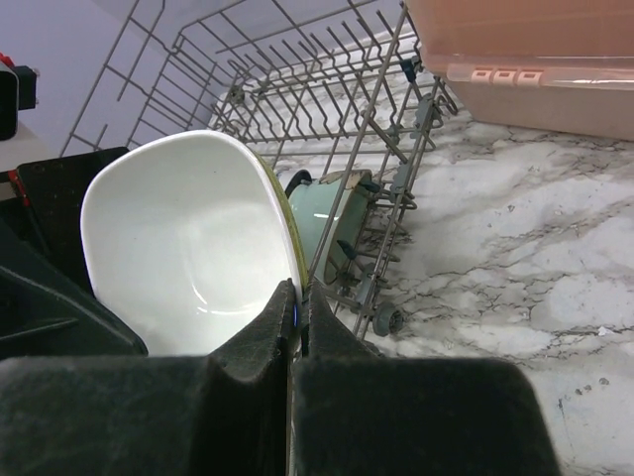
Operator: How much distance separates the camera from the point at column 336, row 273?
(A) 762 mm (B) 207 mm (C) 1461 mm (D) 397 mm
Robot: (D)
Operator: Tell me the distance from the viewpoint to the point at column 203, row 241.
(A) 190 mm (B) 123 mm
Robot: (A)
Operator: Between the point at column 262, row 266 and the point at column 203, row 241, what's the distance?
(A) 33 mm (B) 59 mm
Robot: (A)
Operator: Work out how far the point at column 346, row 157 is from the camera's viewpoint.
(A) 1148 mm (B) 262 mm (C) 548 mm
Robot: (C)
